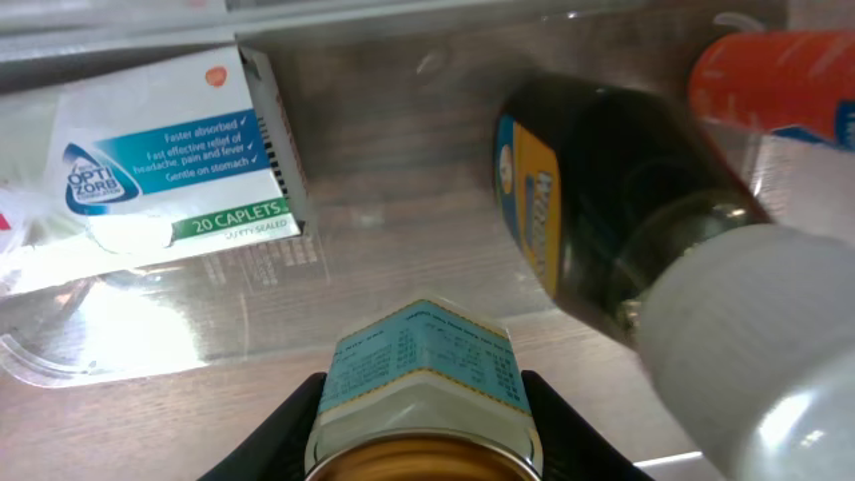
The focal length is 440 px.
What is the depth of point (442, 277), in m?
0.168
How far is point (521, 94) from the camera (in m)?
0.131
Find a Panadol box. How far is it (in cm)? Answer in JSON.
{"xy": [143, 146], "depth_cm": 10.3}
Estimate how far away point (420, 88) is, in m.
0.137
